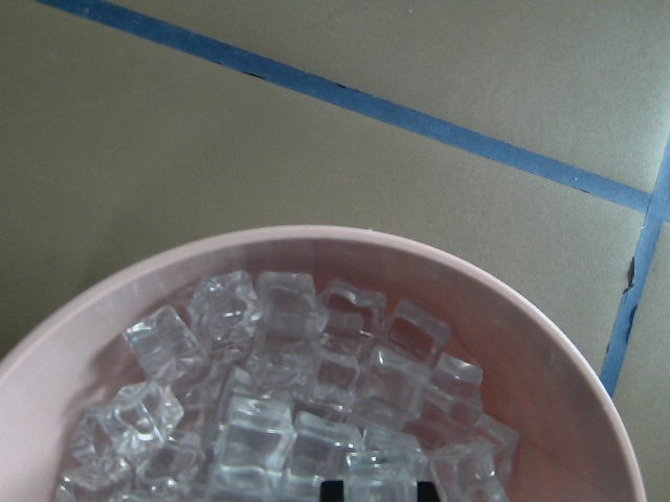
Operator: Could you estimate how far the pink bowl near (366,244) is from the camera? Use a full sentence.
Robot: The distance from the camera to the pink bowl near (366,244) is 13.1 cm.
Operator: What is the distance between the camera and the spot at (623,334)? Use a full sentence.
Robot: The spot at (623,334) is at a depth of 24.5 cm.
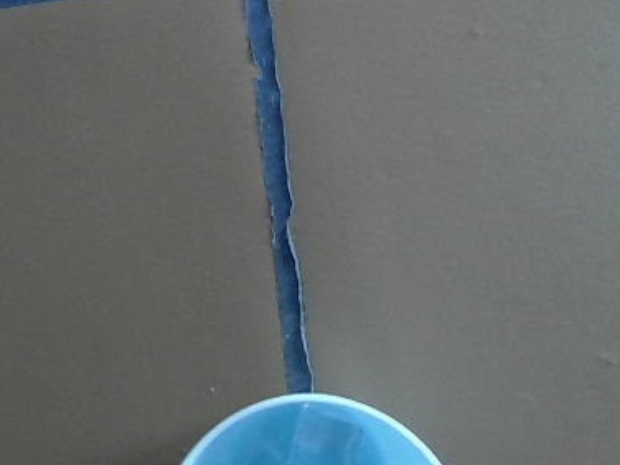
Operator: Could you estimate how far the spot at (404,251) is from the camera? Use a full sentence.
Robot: The distance from the camera to the spot at (404,251) is 28.0 cm.
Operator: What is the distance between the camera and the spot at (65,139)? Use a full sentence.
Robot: The spot at (65,139) is at a depth of 28.3 cm.
